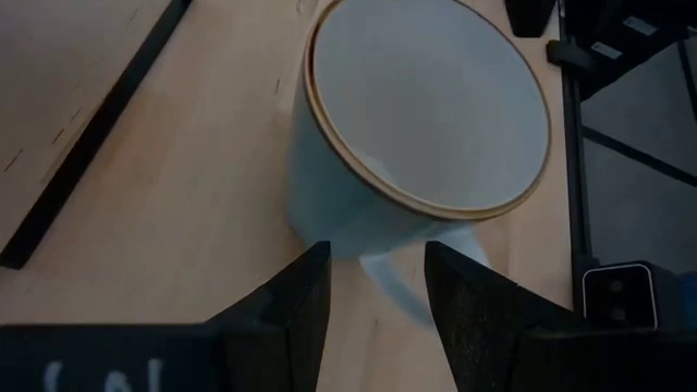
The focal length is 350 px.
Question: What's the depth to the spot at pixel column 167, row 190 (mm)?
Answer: The depth is 198 mm.

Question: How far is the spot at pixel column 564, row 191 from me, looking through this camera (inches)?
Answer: It's roughly 11.4 in from the lens.

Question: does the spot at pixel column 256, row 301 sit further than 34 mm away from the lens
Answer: yes

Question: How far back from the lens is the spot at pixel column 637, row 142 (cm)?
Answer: It's 173.9 cm away.

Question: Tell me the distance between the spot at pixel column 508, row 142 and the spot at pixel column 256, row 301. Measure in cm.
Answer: Approximately 10.5 cm.

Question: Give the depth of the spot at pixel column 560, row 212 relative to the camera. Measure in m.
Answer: Maybe 0.281 m.

